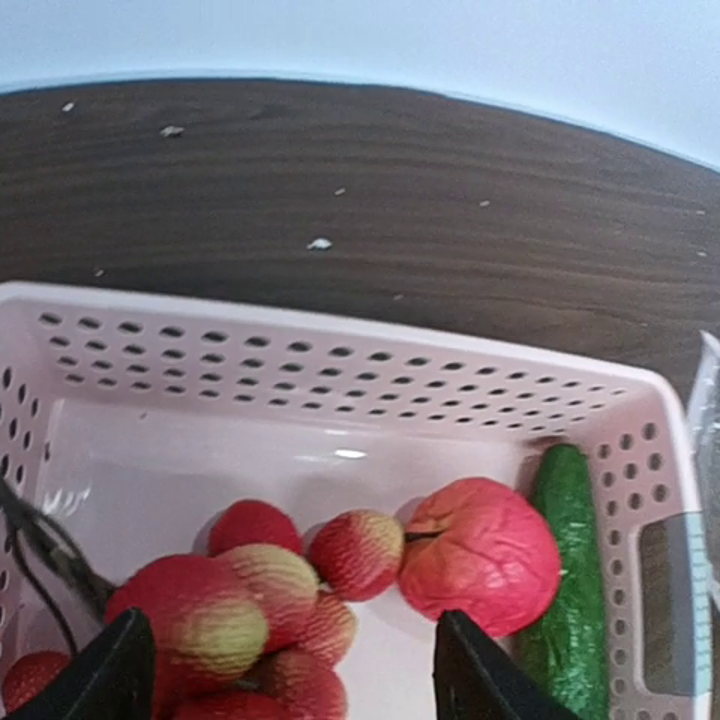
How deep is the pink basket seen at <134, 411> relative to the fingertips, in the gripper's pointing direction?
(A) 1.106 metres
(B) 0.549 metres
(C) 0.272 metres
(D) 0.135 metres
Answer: (D)
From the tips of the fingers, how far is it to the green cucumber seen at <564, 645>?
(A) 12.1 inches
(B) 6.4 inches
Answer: (B)
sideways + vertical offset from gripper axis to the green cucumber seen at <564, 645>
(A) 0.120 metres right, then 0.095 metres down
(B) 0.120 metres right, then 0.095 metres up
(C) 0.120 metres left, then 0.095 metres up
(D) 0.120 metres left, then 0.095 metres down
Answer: (A)
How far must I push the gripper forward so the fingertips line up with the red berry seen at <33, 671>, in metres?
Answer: 0.022 metres.
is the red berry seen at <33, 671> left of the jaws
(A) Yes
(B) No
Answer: (A)
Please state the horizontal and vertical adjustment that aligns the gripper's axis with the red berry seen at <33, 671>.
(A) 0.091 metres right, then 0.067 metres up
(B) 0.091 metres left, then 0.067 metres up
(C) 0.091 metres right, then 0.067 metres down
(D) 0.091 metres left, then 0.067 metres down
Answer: (D)
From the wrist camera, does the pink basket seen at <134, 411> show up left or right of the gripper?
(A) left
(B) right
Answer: (A)
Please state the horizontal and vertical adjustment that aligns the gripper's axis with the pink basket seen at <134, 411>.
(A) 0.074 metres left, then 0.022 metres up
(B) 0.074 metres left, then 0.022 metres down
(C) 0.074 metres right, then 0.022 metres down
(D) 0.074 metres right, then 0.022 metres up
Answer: (B)
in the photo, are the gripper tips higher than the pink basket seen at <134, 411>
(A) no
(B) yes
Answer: (A)
